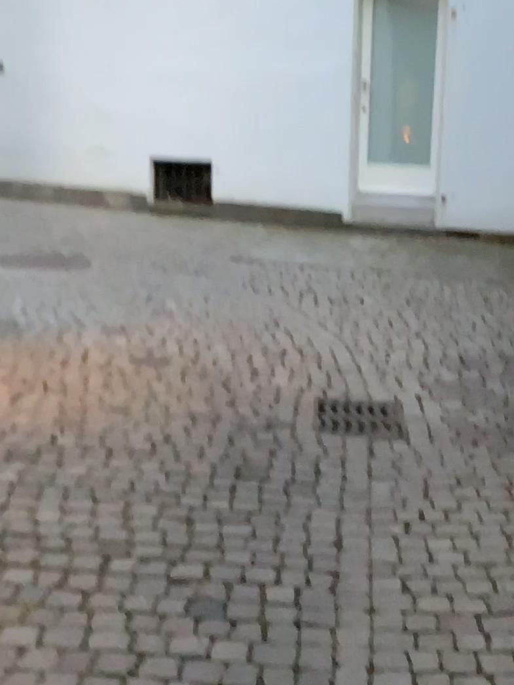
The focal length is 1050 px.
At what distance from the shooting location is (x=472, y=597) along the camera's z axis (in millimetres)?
2820

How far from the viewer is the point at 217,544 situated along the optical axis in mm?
3110

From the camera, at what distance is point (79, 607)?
2712 mm

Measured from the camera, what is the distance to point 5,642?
254cm

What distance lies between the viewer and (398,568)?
299 cm

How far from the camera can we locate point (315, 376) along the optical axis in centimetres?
481

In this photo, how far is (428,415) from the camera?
14.1 feet

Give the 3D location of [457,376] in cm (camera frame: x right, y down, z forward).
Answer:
(94, 16, 486)

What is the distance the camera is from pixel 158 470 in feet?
11.9

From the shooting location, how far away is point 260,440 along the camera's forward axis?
157 inches

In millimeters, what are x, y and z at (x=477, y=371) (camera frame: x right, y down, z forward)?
(1048, 141, 4943)
